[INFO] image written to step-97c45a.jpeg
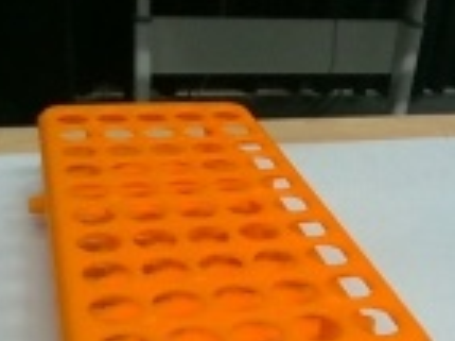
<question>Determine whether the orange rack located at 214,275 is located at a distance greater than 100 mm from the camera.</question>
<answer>yes</answer>
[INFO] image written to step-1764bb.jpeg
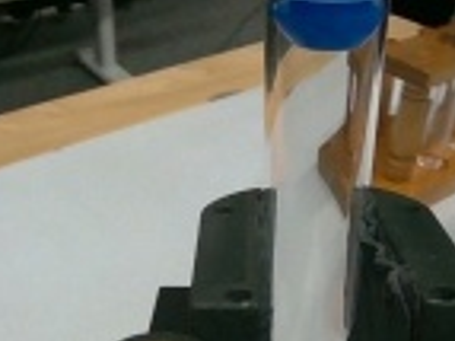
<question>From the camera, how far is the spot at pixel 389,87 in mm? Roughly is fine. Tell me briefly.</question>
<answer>Close to 391 mm.</answer>
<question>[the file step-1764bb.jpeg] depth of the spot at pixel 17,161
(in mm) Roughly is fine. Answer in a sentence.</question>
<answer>Its depth is about 441 mm.</answer>
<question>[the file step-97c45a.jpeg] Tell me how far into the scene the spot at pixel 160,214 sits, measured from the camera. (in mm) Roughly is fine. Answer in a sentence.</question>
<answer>Its depth is about 309 mm.</answer>
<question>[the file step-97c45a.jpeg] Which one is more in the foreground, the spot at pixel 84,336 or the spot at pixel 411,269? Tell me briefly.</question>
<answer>The spot at pixel 84,336, I think.</answer>
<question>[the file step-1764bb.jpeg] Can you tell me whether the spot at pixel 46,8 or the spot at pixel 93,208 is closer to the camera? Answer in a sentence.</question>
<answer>The spot at pixel 93,208 sits closer.</answer>
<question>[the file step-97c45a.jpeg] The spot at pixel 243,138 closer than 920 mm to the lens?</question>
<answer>yes</answer>
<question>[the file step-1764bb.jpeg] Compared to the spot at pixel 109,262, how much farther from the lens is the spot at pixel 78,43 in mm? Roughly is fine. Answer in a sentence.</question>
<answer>The spot at pixel 78,43 is farther by 1803 mm.</answer>
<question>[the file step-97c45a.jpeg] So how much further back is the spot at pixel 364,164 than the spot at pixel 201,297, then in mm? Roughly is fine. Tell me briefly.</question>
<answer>Approximately 237 mm.</answer>
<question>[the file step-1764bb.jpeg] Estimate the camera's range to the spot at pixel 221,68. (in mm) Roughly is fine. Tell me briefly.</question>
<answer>Close to 569 mm.</answer>
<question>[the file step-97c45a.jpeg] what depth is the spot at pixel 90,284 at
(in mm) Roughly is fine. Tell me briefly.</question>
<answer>Close to 252 mm.</answer>
